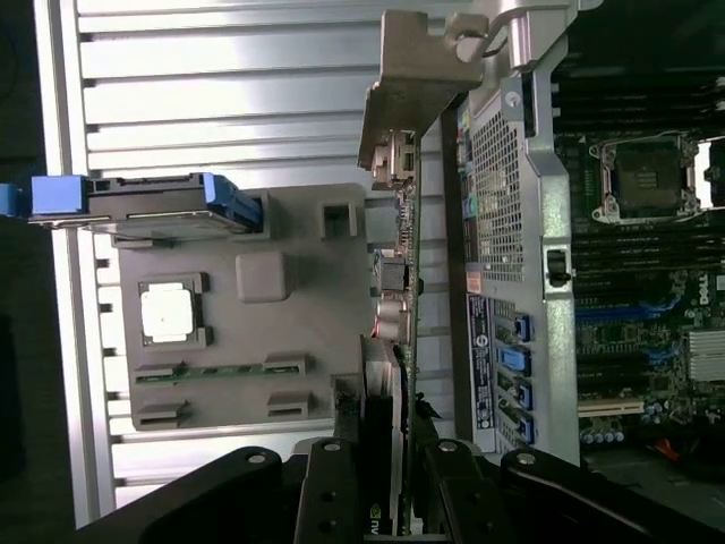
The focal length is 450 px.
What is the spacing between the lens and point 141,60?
0.39m

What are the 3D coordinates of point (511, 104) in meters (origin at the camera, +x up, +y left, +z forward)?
(0.097, -0.084, 0.249)

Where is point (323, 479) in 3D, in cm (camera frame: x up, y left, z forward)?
(-4.1, 0.8, 9.0)

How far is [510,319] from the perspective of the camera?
322 millimetres

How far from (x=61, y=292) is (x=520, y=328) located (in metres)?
0.38

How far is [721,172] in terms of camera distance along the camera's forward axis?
0.39 metres

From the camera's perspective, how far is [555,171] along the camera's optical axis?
23.7 cm

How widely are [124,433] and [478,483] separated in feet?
1.32

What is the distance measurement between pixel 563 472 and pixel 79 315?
0.42 m

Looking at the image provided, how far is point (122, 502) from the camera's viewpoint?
0.40 meters

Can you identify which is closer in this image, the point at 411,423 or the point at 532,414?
the point at 411,423

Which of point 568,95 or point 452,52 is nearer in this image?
point 452,52

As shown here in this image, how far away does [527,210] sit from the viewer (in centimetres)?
25.2

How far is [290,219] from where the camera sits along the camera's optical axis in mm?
393

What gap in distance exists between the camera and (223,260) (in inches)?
15.38

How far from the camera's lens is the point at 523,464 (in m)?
0.10

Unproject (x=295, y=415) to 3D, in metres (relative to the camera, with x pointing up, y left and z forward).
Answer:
(-0.116, 0.056, 0.375)

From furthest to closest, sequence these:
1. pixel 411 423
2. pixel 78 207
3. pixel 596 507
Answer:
pixel 78 207, pixel 411 423, pixel 596 507

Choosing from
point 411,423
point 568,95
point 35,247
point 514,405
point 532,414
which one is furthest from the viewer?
point 35,247

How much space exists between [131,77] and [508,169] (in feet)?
1.09

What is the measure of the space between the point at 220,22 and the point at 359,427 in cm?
39.8

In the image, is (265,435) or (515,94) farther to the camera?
(265,435)

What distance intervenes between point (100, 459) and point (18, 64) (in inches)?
48.03
